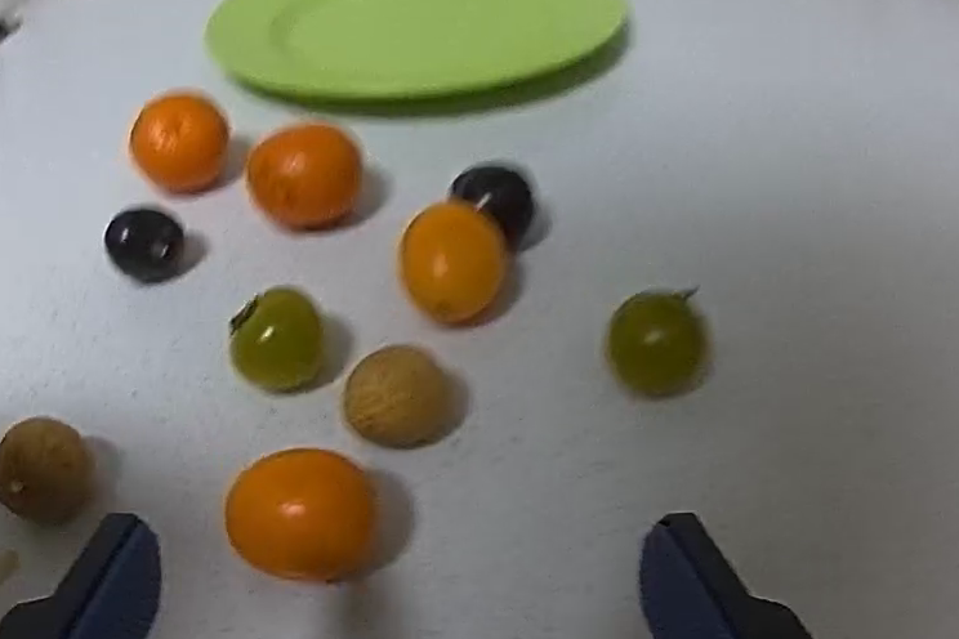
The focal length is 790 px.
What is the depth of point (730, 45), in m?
0.371
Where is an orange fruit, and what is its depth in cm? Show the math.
Position in the image: (303, 510)
Edge pixels: (223, 509), (379, 520)
Span in the image = √((379 - 223)² + (520 - 509)²) = 156 px
True span ≈ 3.5 cm
Depth = focal length × true span / span in the image = 790 × 3.5 / 156 = 17.7 cm
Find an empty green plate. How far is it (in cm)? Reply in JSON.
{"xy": [416, 17], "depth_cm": 40.4}
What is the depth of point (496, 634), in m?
0.162
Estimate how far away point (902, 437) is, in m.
0.187
